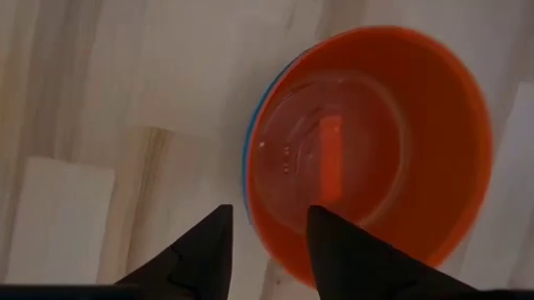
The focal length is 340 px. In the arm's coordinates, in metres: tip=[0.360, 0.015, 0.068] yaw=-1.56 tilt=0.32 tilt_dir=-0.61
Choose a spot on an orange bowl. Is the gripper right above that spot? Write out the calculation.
Orange bowl: pixel (436, 153)
Where the gripper would land: (238, 189)
Gap right in the image ≈ 0.103 m
Gap up in the image ≈ 0.019 m
Image right, in the arm's axes = (cos(yaw), sin(yaw)) = (cos(-1.56), sin(-1.56)) = (0.011, -1.000)
Image up, in the arm's axes = (-sin(yaw), cos(yaw)) = (1.000, 0.011)
Move = gap right · image right + gap up · image up = 0.103 · (0.011, -1.000) + 0.019 · (1.000, 0.011) = (0.020, -0.103) m
Target = tip + move = (0.360, 0.015) + (0.020, -0.103) = (0.380, -0.088) m
Distance to move = √(0.020² + (-0.103)²) = 0.105 m
Lined up (within 0.02 m)? 0.105 ≥ 0.02, so no
